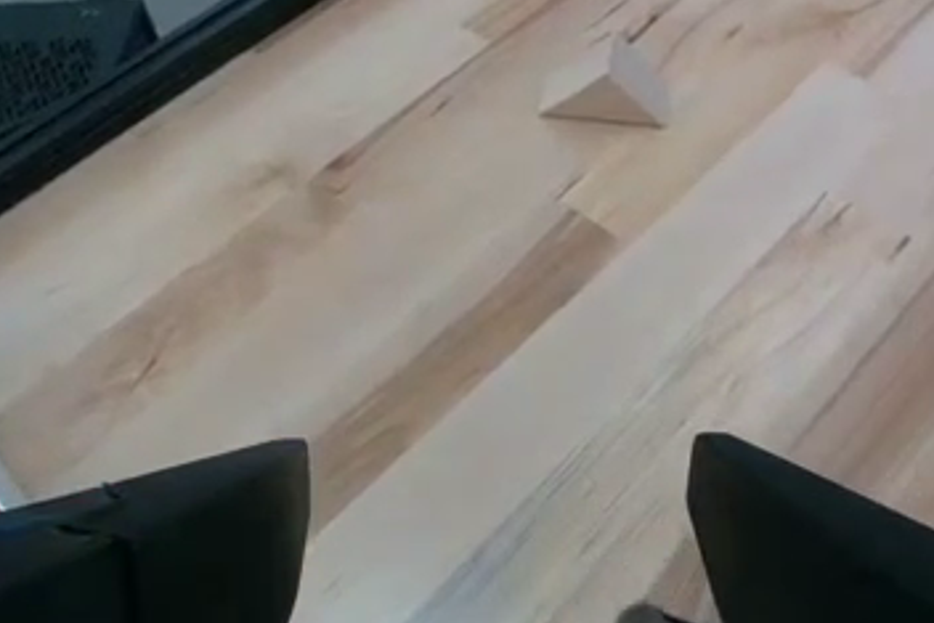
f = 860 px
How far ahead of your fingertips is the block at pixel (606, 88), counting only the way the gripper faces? 30.1 centimetres
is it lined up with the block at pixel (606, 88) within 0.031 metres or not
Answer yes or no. No
